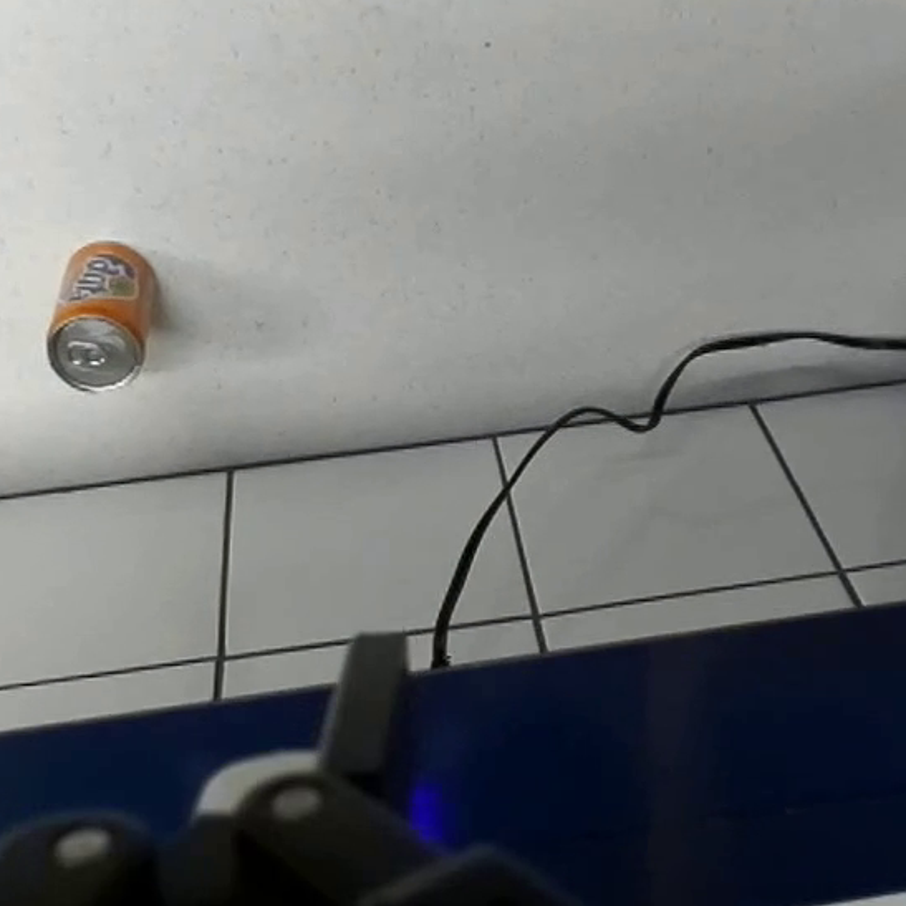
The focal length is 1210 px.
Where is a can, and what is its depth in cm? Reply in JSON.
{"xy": [108, 280], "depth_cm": 75.3}
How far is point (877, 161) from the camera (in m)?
0.829
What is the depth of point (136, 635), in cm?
78.2
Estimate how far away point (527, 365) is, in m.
0.894
